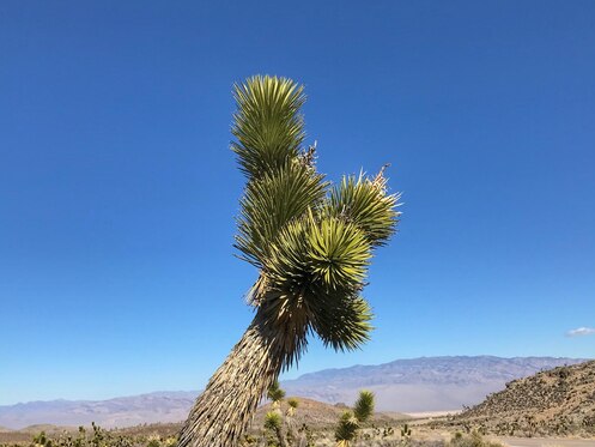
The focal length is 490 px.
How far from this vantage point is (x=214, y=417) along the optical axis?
5.01m

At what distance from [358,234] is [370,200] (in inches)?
33.0

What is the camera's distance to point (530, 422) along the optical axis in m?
32.8

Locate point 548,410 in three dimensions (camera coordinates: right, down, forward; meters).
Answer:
(17.56, 13.03, 35.10)

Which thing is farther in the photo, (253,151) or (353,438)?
(353,438)

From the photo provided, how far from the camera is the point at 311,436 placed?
23.1 m

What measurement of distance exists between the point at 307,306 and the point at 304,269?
0.48 meters

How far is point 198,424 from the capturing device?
5.08 meters

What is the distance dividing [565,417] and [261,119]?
105 ft

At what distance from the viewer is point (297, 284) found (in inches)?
217

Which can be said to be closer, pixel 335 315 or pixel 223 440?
pixel 223 440

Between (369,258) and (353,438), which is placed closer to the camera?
(369,258)

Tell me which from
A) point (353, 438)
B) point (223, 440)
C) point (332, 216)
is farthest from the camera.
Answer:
point (353, 438)

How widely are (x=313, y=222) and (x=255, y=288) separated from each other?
1044 millimetres

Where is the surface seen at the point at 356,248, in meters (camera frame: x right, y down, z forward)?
(0.63, 0.27, 5.32)

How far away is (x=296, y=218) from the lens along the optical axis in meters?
5.93

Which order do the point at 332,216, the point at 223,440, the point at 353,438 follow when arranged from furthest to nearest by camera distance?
the point at 353,438, the point at 332,216, the point at 223,440

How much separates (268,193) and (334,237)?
3.71 ft

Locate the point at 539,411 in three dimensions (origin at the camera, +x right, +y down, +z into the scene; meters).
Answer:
(17.17, 13.33, 35.68)

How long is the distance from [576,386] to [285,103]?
1609 inches

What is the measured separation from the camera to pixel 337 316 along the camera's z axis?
6.02m

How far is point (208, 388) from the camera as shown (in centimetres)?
531

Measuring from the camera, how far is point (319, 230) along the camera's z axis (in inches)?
211
